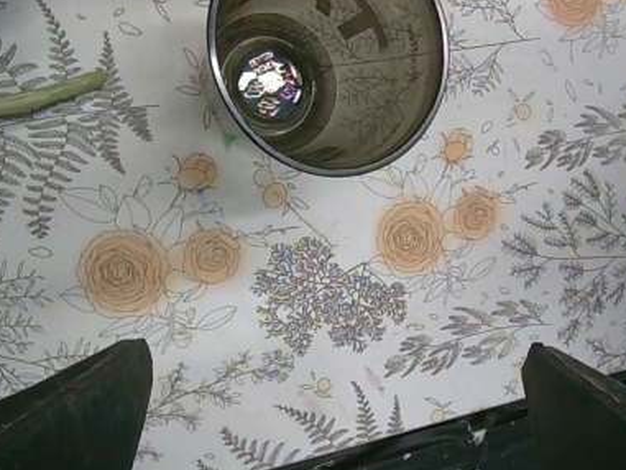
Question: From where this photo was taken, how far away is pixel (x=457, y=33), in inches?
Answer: 13.6 in.

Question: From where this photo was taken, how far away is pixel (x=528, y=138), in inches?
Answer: 14.3 in.

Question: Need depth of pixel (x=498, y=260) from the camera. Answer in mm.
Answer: 364 mm.

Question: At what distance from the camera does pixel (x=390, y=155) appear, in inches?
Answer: 9.2 in.

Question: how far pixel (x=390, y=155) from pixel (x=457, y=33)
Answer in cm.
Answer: 14.4 cm.

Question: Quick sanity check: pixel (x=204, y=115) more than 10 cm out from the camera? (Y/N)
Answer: Y.

